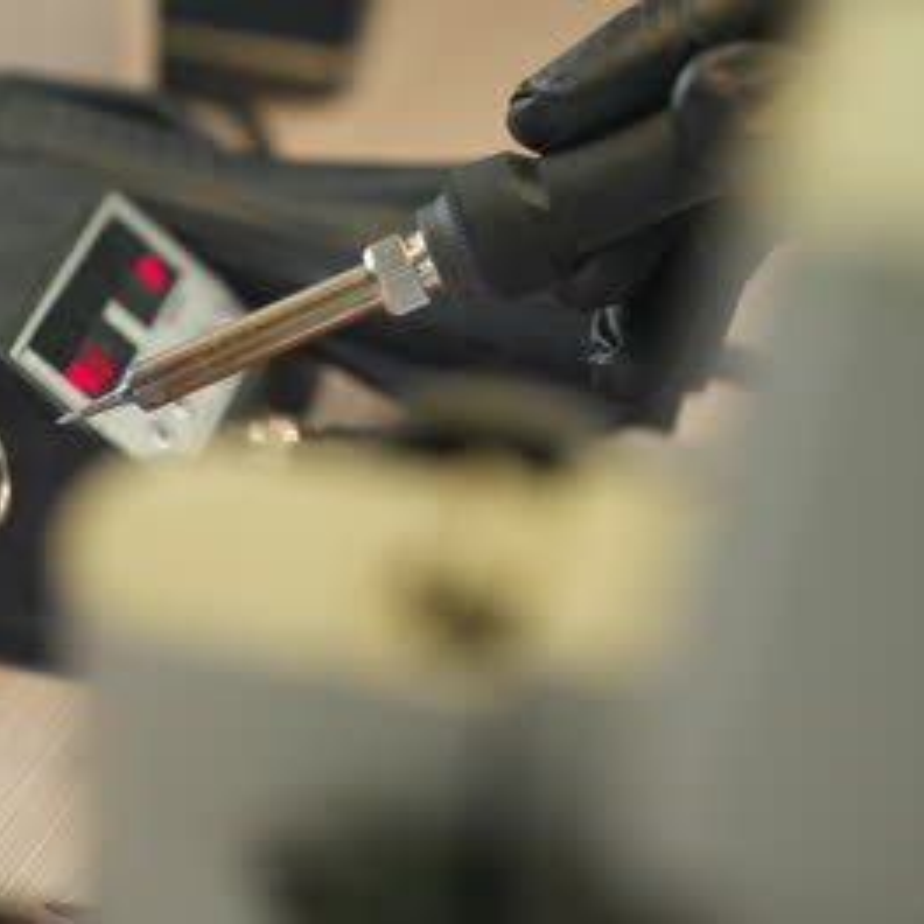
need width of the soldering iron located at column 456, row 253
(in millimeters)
21 mm
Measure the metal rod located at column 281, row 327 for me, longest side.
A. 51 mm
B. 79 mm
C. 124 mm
B
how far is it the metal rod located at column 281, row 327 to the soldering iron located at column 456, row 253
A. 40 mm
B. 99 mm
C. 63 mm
A
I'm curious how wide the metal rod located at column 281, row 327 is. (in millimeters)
9 mm
